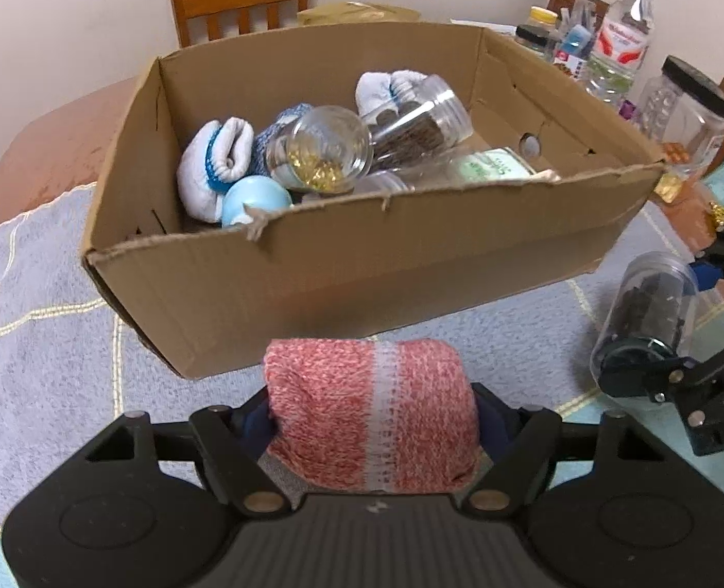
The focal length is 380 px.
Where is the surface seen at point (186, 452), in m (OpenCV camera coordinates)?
(-0.047, 0.041, 0.088)

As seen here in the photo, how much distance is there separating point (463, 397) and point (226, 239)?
9.6 cm

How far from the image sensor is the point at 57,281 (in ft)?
0.747

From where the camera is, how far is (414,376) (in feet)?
0.434

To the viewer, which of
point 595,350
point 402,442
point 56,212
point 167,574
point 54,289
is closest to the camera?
point 167,574

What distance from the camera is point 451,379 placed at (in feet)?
0.432

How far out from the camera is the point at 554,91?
9.25 inches

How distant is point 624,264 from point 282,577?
0.315 metres

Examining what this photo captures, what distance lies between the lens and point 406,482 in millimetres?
121

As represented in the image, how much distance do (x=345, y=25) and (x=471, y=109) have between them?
0.159 metres

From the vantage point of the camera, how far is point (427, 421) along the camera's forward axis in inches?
4.87

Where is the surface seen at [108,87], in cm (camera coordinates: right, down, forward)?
(-41.5, -33.4, 45.4)

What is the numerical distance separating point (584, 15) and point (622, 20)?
0.093m

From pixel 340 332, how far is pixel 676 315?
0.560ft

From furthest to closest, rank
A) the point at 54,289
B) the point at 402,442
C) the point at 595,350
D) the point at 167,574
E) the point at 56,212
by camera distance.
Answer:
the point at 56,212
the point at 54,289
the point at 595,350
the point at 402,442
the point at 167,574

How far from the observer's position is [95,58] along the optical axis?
75.9cm

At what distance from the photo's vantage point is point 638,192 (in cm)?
17.2

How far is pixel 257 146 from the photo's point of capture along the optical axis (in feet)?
0.872

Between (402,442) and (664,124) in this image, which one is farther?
(664,124)

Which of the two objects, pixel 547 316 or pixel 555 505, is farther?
pixel 547 316

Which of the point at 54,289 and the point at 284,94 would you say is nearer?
the point at 54,289

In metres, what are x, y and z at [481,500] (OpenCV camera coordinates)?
(0.021, 0.037, 0.059)

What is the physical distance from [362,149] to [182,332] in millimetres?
136
